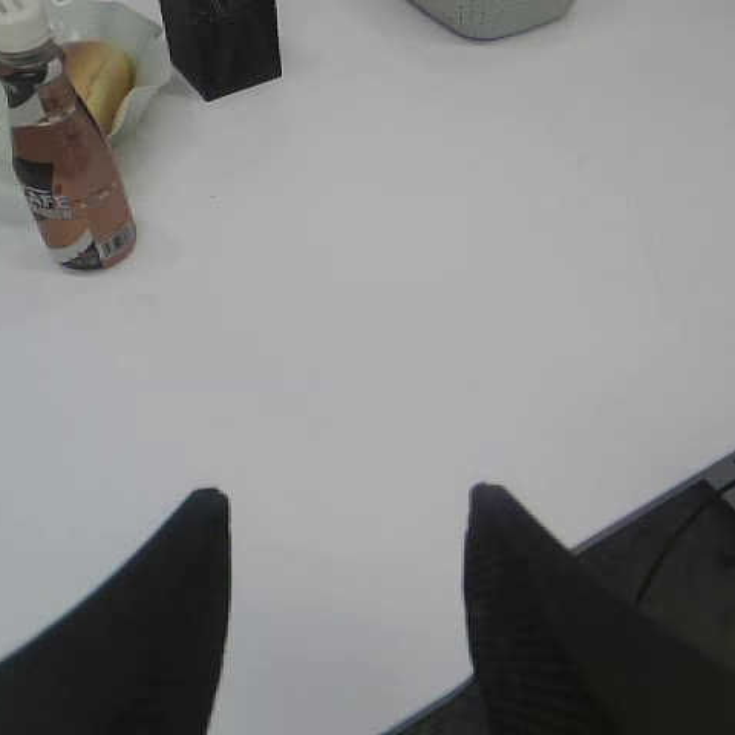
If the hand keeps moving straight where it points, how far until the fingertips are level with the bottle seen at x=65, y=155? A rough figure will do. 34 centimeters
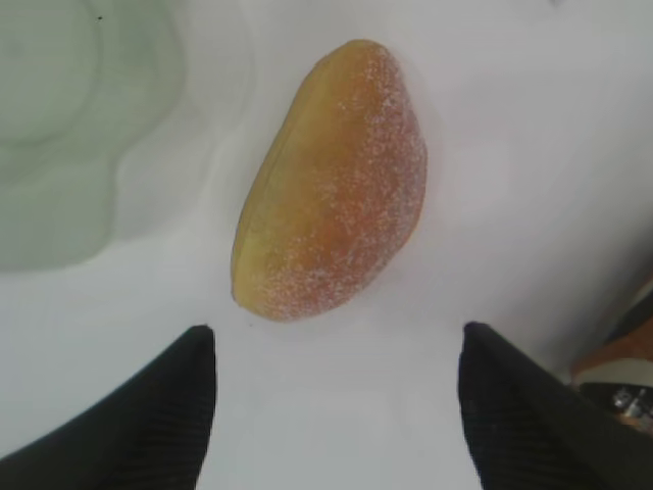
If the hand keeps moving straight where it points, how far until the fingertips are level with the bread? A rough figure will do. 7 centimeters
